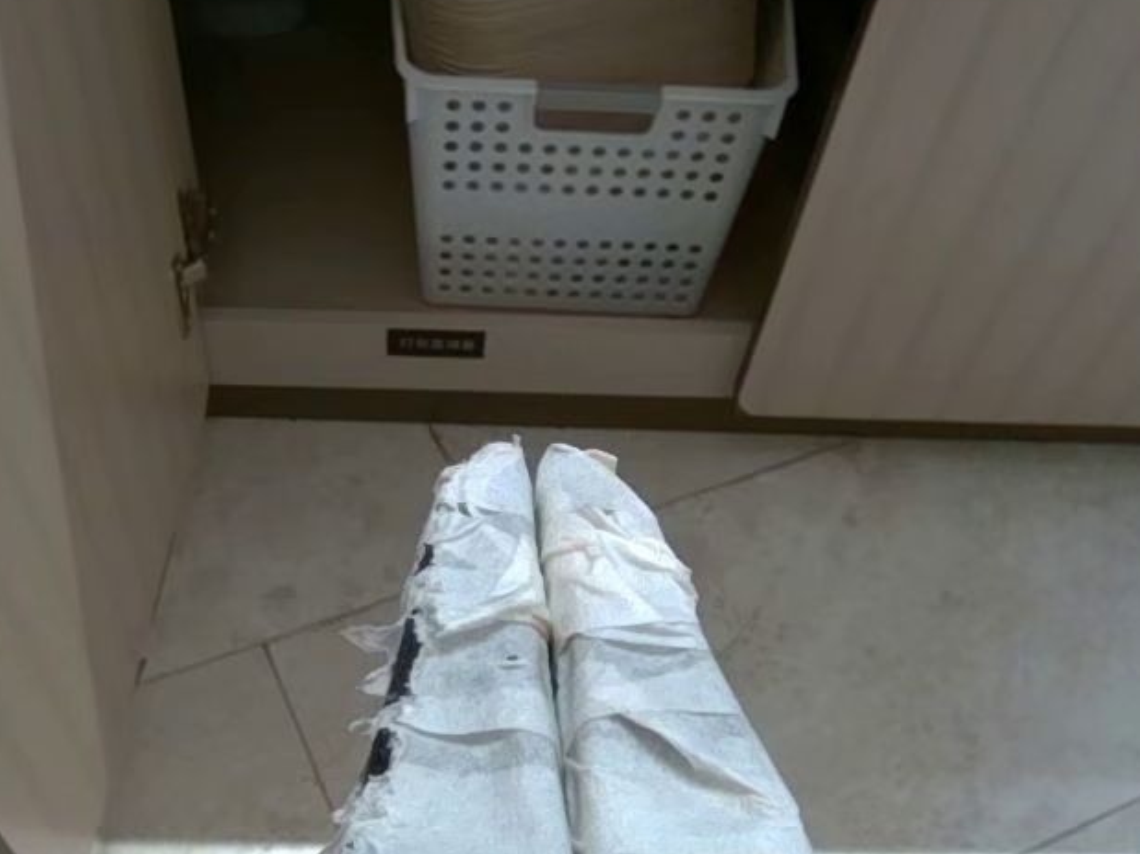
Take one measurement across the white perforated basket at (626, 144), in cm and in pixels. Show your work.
True size ≈ 24.2 cm
Edge pixels: (412, 169), (776, 128)
Apparent size = √((776 − 412)² + (169 − 128)²) = 366 px
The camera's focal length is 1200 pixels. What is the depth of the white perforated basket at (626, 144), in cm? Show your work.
Depth = focal length × true size ÷ apparent size = 1200 × 24.2 ÷ 366 = 79.3 cm
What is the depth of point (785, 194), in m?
0.910
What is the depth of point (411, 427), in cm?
96.1
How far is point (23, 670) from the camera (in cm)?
55.7
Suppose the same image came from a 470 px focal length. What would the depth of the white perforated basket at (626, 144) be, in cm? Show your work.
Depth = focal length × true size ÷ apparent size = 470 × 24.2 ÷ 366 = 31.1 cm
